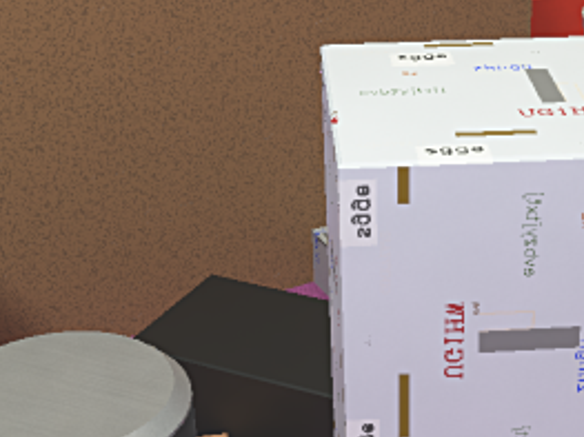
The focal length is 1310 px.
Q: At what distance from the camera does point [83, 109] appear? [centimetres] Format: JSON
A: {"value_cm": 54.6}
Q: closer to camera: point [238, 260] or point [480, 431]? Format: JSON
A: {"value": "point [480, 431]"}
Q: Find the depth of point [158, 382]. [centimetres] Format: JSON
A: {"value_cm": 33.4}
Q: From the viewpoint of this shot, is point [92, 316] under 90 centimetres away? Format: JSON
A: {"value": true}
Q: What distance is there between point [83, 109] and point [480, 431]? [centimetres] Format: JSON
A: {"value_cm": 31.9}
Q: Which is closest to the camera between point [465, 318] and point [45, 307]? Format: JSON
A: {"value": "point [465, 318]"}
